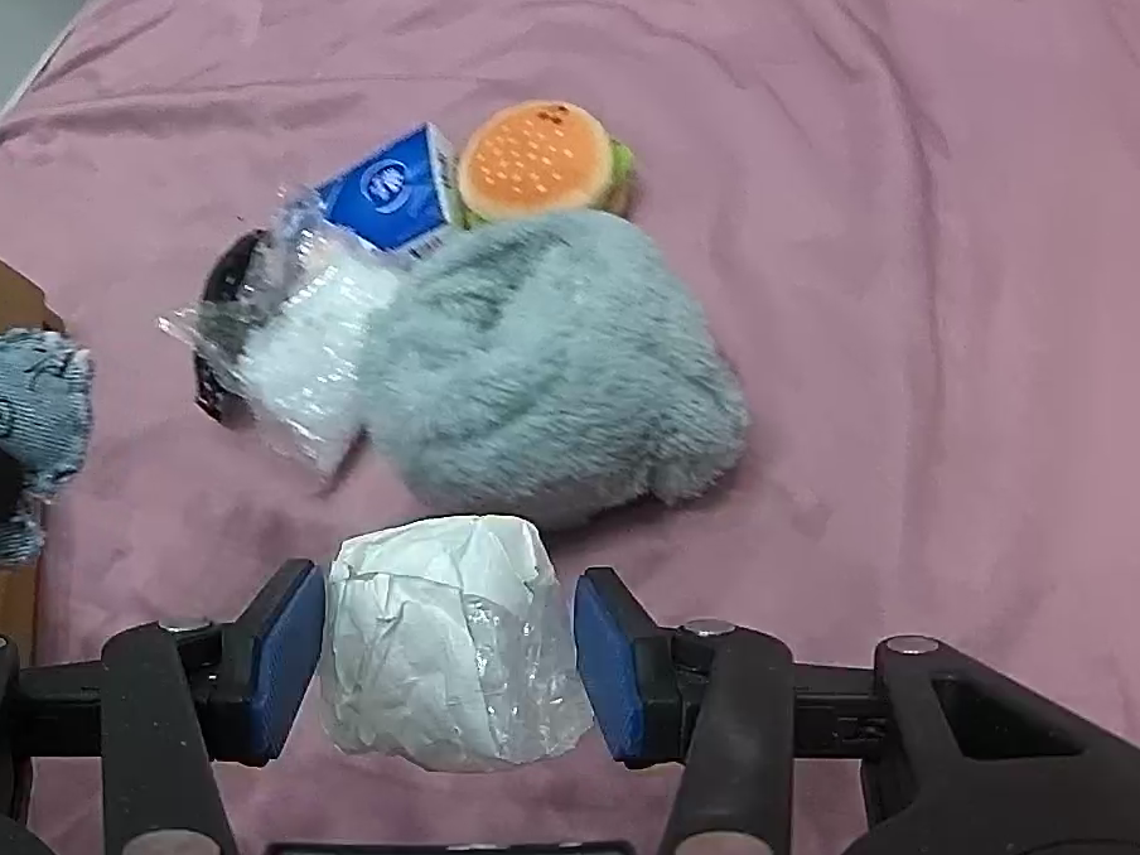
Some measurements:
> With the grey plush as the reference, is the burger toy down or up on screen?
Up.
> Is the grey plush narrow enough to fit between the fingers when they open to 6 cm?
No.
